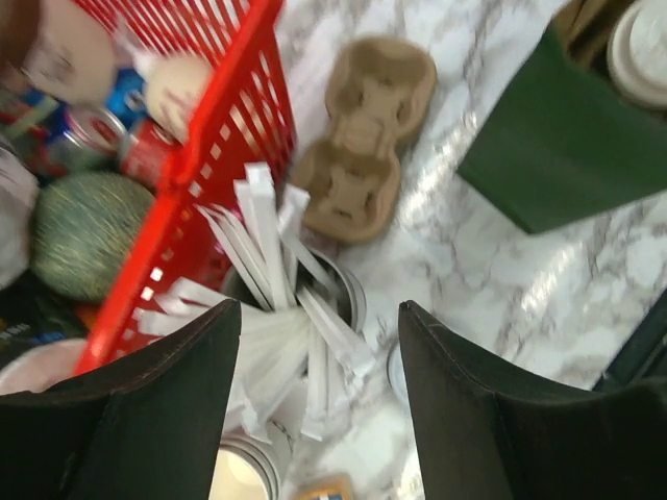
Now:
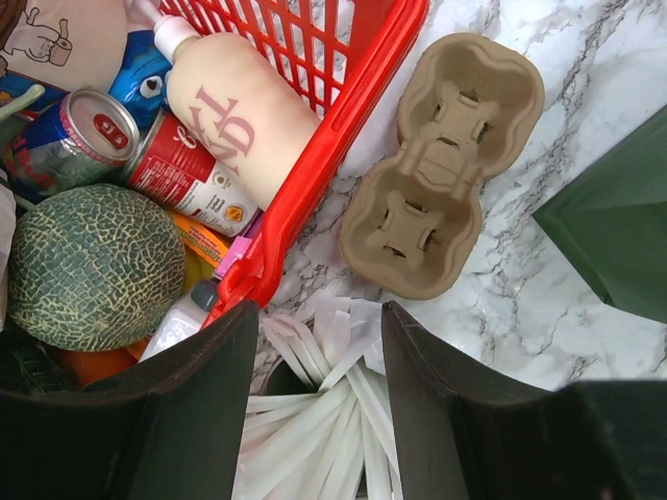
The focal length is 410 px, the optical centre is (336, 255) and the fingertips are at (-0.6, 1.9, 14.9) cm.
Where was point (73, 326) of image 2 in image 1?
[79, 267]
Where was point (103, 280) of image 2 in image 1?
[101, 230]
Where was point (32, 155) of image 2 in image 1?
[48, 151]
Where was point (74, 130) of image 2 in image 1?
[78, 128]
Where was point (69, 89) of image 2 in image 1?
[73, 101]
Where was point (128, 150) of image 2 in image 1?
[119, 143]
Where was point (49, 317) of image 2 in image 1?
[60, 260]
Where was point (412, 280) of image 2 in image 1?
[353, 227]
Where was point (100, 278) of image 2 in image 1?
[98, 228]
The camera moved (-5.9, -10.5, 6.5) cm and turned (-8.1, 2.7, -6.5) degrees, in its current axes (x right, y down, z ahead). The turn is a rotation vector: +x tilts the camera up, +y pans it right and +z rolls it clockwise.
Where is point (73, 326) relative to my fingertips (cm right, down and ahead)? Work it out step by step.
In image 1: (79, 267)
Lens distortion: small
Without the rotation = (79, 267) rotated by (8.1, -2.7, 6.5) degrees = (52, 177)
Parallax in y = 177 − 326 = -149 px
Pixels from centre = 177 − 255 = -78 px
Depth = (focal length × move down − pixels from centre × move ahead) / parallax = (410 × (-10.5) − (-78) × 6.5) / (-149) = (-4305 − (-507)) / (-149) = -3798 / (-149) = 25.5 cm
Right of the camera ≈ -16.6 cm
Down from the camera ≈ 4.5 cm
From the fingertips = (right, down, depth) − fingertips = (-16.6, 4.5, 25.5) − (-0.6, 1.9, 14.9) = (-16.0, 2.6, 10.6) cm
Between the fingers? no
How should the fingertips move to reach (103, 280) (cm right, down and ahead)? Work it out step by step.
In image 1: (101, 230)
Lens distortion: small
Without the rotation = (101, 230) rotated by (8.1, -2.7, 6.5) degrees = (77, 140)
Parallax in y = 140 − 280 = -140 px
Pixels from centre = 140 − 255 = -115 px
Depth = (focal length × move down − pixels from centre × move ahead) / parallax = (410 × (-10.5) − (-115) × 6.5) / (-140) = (-4305 − (-747.5)) / (-140) = -3557.5 / (-140) = 25.4 cm
Right of the camera ≈ -14.6 cm
Down from the camera ≈ 1.6 cm
From the fingertips = (right, down, depth) − fingertips = (-14.6, 1.6, 25.4) − (-0.6, 1.9, 14.9) = (-14.0, -0.3, 10.5) cm
Between the fingers? no
